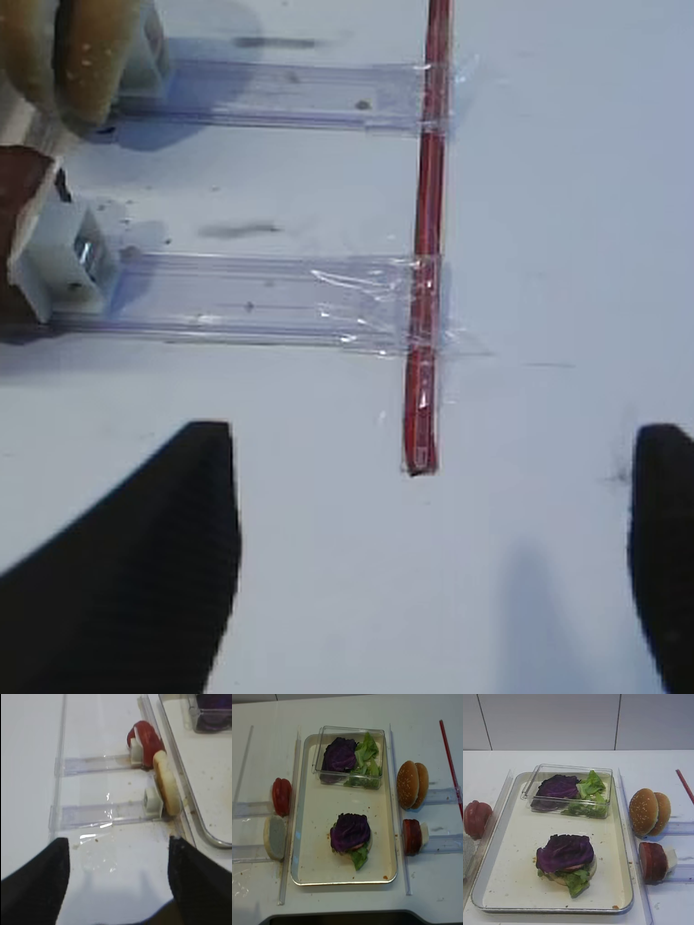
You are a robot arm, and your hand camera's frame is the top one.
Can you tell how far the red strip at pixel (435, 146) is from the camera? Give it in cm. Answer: around 33.4 cm
